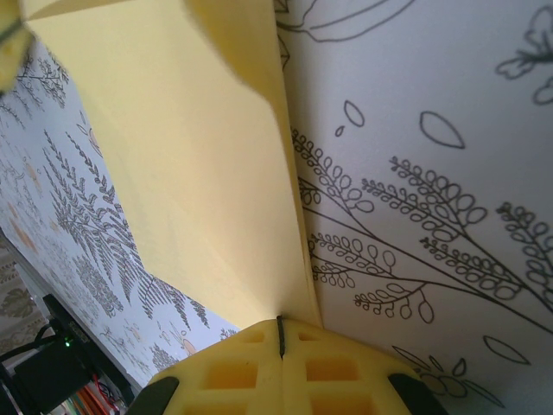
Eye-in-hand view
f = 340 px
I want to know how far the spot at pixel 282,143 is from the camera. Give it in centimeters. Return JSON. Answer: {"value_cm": 6.3}
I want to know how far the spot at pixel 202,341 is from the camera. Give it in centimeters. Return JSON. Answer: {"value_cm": 14.2}
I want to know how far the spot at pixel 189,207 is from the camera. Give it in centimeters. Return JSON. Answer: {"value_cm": 9.8}
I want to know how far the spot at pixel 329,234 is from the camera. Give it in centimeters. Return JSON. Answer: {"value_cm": 6.7}
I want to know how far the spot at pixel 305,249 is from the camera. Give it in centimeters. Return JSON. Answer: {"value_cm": 7.3}
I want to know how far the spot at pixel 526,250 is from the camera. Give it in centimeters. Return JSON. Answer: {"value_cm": 4.5}
